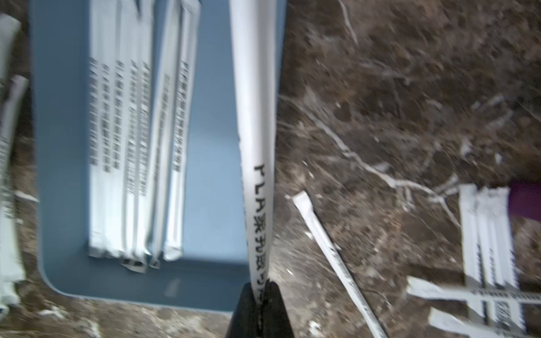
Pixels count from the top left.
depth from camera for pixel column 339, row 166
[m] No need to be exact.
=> 0.20
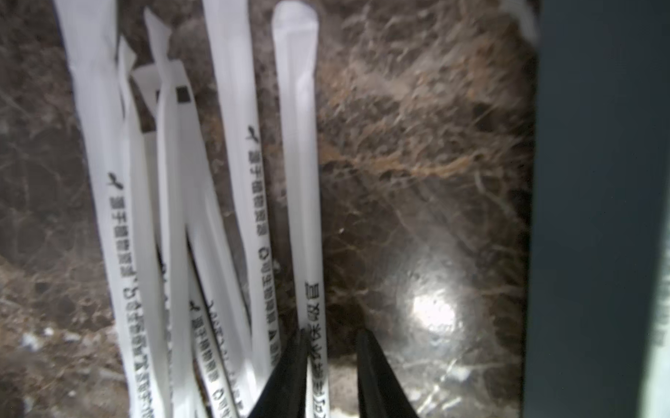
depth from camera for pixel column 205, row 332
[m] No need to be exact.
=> 0.10
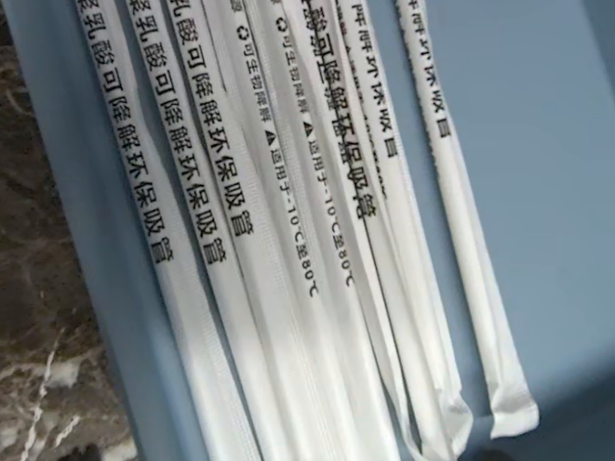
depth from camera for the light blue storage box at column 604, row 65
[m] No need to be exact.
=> 0.21
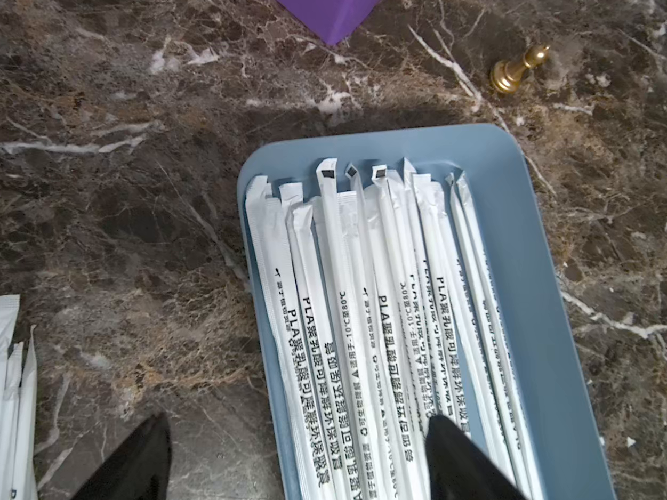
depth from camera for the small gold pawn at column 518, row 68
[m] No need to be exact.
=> 0.29
